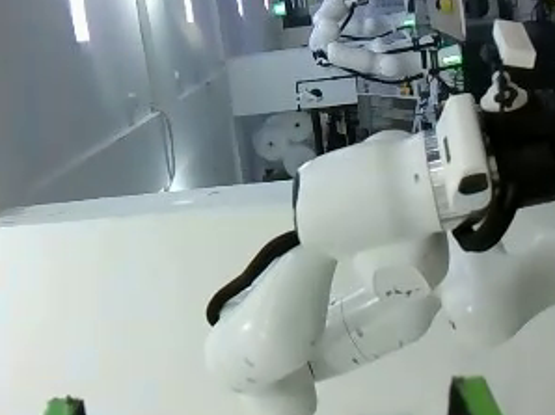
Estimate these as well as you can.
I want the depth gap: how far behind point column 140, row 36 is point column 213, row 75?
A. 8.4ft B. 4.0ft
B.
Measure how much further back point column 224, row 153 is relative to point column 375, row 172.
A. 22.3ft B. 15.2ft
B.
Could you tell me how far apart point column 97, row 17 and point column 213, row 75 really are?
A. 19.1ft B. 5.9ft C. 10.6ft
B.
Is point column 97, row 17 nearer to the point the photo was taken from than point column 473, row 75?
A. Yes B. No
B.
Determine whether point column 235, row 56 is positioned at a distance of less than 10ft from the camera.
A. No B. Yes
A.
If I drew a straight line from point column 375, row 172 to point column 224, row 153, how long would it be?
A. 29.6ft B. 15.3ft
B.
